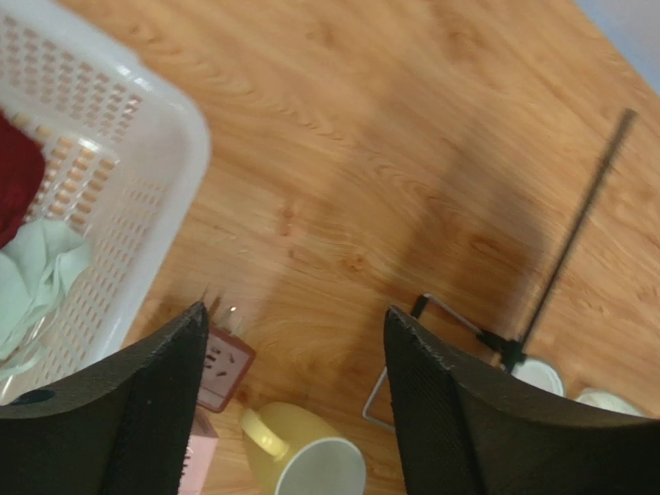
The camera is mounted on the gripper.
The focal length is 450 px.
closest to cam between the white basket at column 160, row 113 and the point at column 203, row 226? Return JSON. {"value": "white basket at column 160, row 113"}
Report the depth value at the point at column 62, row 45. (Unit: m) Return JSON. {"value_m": 0.232}
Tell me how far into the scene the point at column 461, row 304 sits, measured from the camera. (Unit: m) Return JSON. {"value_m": 0.541}
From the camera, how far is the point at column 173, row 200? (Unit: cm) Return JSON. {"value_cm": 26.8}
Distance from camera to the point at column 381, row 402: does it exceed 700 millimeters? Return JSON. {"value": false}
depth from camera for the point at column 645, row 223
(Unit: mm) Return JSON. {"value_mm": 728}
